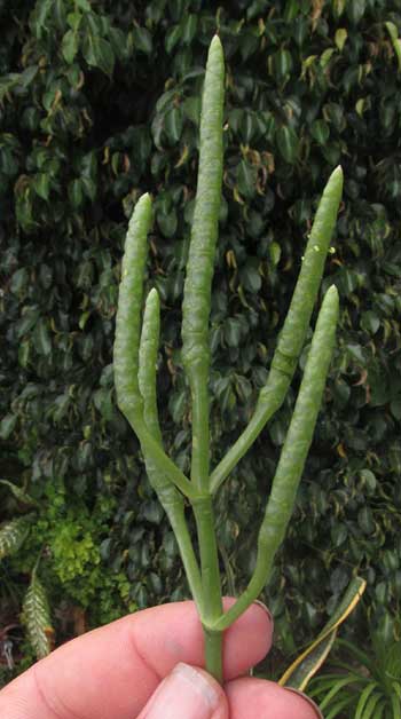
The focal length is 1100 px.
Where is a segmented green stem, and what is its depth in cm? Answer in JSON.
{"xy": [201, 333], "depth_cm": 23.4}
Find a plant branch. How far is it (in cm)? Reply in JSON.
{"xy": [290, 457], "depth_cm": 22.5}
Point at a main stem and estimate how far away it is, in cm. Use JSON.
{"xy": [206, 526], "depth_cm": 23.7}
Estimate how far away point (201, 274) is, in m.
0.23
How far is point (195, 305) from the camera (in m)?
0.23
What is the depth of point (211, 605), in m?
0.24
